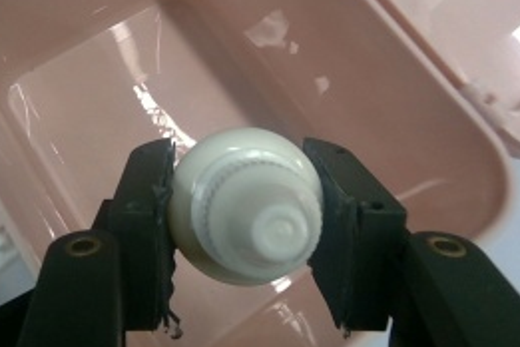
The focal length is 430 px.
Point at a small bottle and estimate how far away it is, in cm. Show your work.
Pixel: (246, 184)
Edges: (245, 128), (245, 284)
Apparent span = 284 − 128 = 156 px
True span ≈ 3.0 cm
Distance = focal length × true span ÷ apparent span = 430 × 3.0 ÷ 156 = 8.3 cm
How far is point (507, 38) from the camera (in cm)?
21.4
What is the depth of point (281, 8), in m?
0.227
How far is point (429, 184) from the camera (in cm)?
19.5
